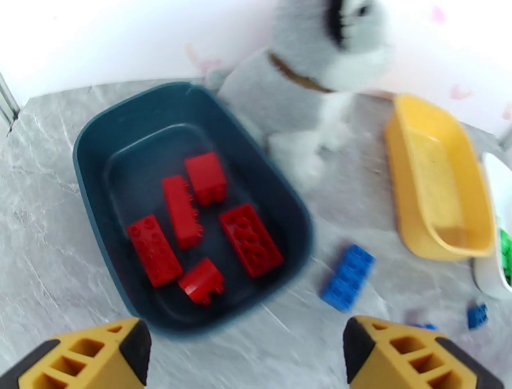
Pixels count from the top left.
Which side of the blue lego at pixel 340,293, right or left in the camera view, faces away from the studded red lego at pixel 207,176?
Right
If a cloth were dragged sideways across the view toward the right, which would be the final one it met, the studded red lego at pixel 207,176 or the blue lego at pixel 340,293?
The blue lego
